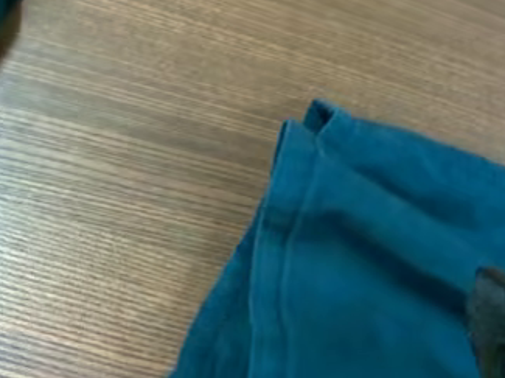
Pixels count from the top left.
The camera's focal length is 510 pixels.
[request] Given the gripper's current pointing direction, how far ahead of the fingertips is the blue cloth @ (331,316)? Answer in a sentence.
[reply] Projected onto the approach axis, the distance from the fingertips to the blue cloth @ (331,316) comes to 6.9 cm.
[request] Alignment to the blue cloth @ (331,316), two components please: lateral and vertical. Answer in a sentence.
[reply] Before approaching the blue cloth @ (331,316), the arm must first move 4.1 cm right and 8.2 cm down.
